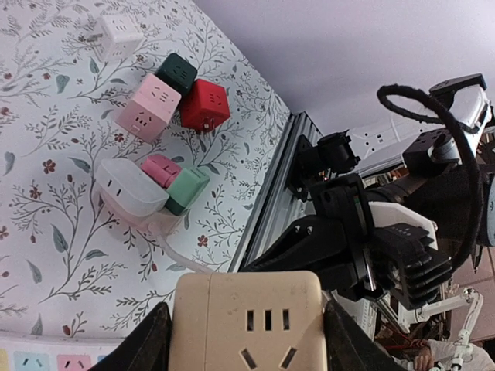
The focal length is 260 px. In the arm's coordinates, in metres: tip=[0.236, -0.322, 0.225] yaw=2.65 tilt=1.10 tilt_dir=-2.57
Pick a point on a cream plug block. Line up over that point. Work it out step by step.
Cream plug block: pixel (247, 321)
Spot straight below the gripper: (245, 318)
Error right in the picture ~ -0.007 m
Error up in the picture ~ 0.000 m
Picture right, in the arm's axes = (cos(yaw), sin(yaw)) = (cos(2.65), sin(2.65)) = (-0.882, 0.472)
Picture up, in the arm's axes = (-sin(yaw), cos(yaw)) = (-0.472, -0.882)
Move = error right * picture right + error up * picture up = -0.007 * (-0.882, 0.472) + 0.000 * (-0.472, -0.882) = (0.006, -0.003) m
Target = tip + move = (0.236, -0.322) + (0.006, -0.003) = (0.242, -0.325) m
Length of the move = sqrt(0.006**2 + (-0.003)**2) = 0.007 m
Lined up before moving (within 0.02 m)? 0.007 < 0.02, so yes
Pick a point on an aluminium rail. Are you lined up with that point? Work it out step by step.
Aluminium rail: pixel (271, 209)
Spot straight below the gripper: (245, 318)
Error right in the picture ~ 0.286 m
Error up in the picture ~ 0.182 m
Picture right, in the arm's axes = (cos(yaw), sin(yaw)) = (cos(2.65), sin(2.65)) = (-0.882, 0.472)
Picture up, in the arm's axes = (-sin(yaw), cos(yaw)) = (-0.472, -0.882)
Move = error right * picture right + error up * picture up = 0.286 * (-0.882, 0.472) + 0.182 * (-0.472, -0.882) = (-0.338, -0.026) m
Target = tip + move = (0.236, -0.322) + (-0.338, -0.026) = (-0.102, -0.348) m
Length of the move = sqrt((-0.338)**2 + (-0.026)**2) = 0.339 m
Lined up (within 0.02 m)? 0.339 >= 0.02, so no
